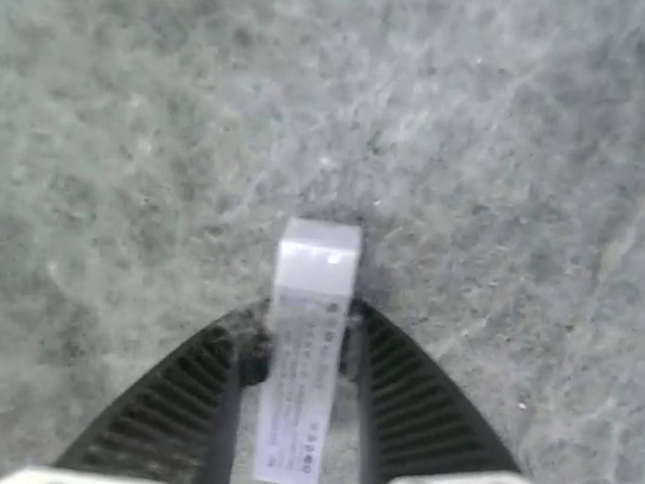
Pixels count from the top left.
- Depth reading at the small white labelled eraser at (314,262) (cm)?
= 10.5
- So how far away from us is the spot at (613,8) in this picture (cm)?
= 10.1
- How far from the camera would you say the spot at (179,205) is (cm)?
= 11.6
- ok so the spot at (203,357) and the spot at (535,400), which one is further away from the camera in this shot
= spot at (535,400)
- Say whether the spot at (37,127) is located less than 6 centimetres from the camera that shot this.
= No
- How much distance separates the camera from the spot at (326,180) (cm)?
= 11.4
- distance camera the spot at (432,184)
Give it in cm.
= 11.4
